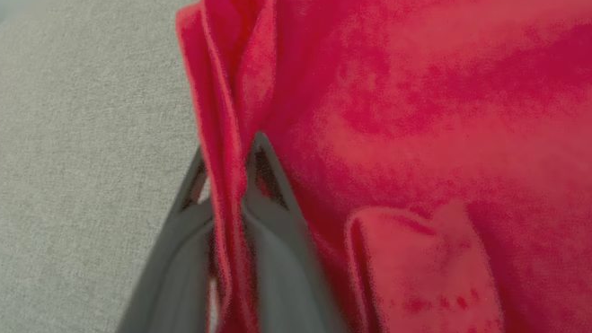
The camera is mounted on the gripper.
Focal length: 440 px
The depth of the spot at pixel x=111, y=302 is 21.2 cm.
Of the two, the spot at pixel x=325, y=115 and the spot at pixel x=17, y=179, the farther is the spot at pixel x=17, y=179.
The 3D distance between the spot at pixel x=111, y=302 and the spot at pixel x=87, y=69 comes to 16.9 cm.
From where the picture was taken, the spot at pixel x=87, y=69 is about 29.6 cm away.
Of the spot at pixel x=72, y=130 and the spot at pixel x=46, y=293, the one nearer the lens is the spot at pixel x=46, y=293.
